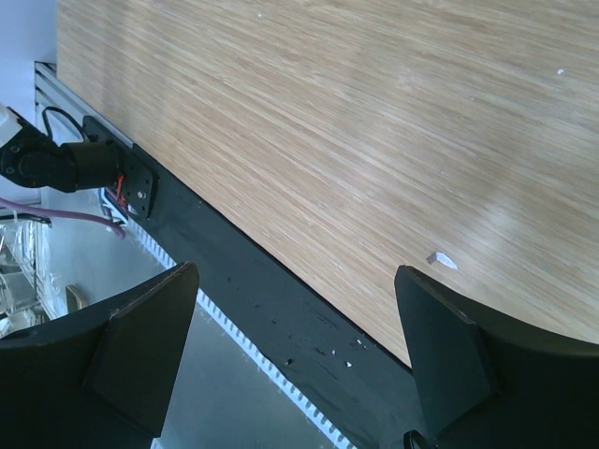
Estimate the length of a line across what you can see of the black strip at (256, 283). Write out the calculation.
Actual size ≈ 38.4 cm
Edges: (157, 186), (407, 431)
Apparent size = √((407 - 157)² + (431 - 186)²) = 350 px
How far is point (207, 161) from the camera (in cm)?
39.8
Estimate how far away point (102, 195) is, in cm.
57.1
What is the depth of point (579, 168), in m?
0.198
